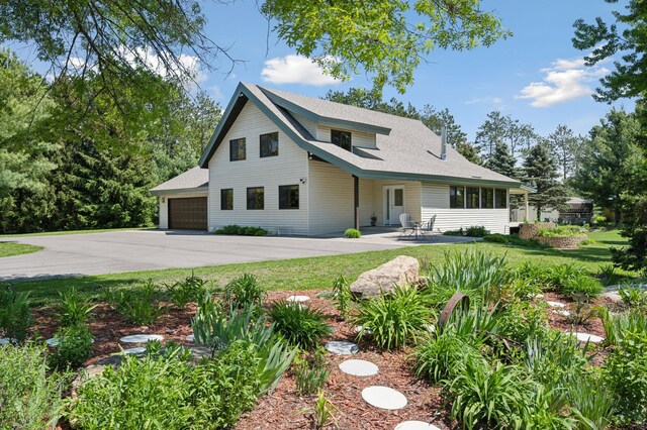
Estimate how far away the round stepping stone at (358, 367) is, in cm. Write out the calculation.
Edge pixels: (338, 365), (378, 370)
Actual size ≈ 32.9 cm
Size in pixels = sqrt((378 - 338)^2 + (370 - 365)^2) = 40 px
Focal length ≈ 430 px
Depth = focal length * actual size / size in pixels = 430 * 32.9 / 40 = 353.7 cm
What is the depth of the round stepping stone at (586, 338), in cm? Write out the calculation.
Edge pixels: (572, 335), (604, 338)
Actual size ≈ 32.1 cm
Size in pixels = sqrt((604 - 572)^2 + (338 - 335)^2) = 32 px
Depth = focal length * actual size / size in pixels = 430 * 32.1 / 32 = 431.3 cm
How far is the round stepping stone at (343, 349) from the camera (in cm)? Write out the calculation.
Edge pixels: (325, 347), (358, 348)
Actual size ≈ 30.7 cm
Size in pixels = sqrt((358 - 325)^2 + (348 - 347)^2) = 33 px
Depth = focal length * actual size / size in pixels = 430 * 30.7 / 33 = 400.0 cm
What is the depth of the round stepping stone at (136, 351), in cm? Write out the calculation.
Edge pixels: (124, 352), (146, 349)
Actual size ≈ 18.3 cm
Size in pixels = sqrt((146 - 124)^2 + (352 - 349)^2) = 22 px
Depth = focal length * actual size / size in pixels = 430 * 18.3 / 22 = 357.7 cm
